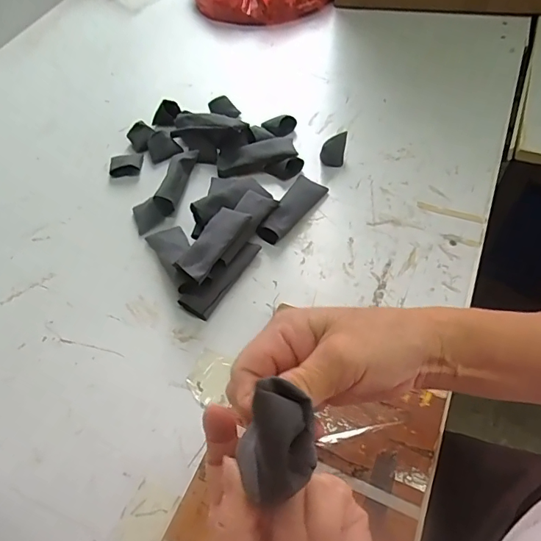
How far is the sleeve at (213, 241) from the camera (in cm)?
48.6
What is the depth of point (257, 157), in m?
0.577
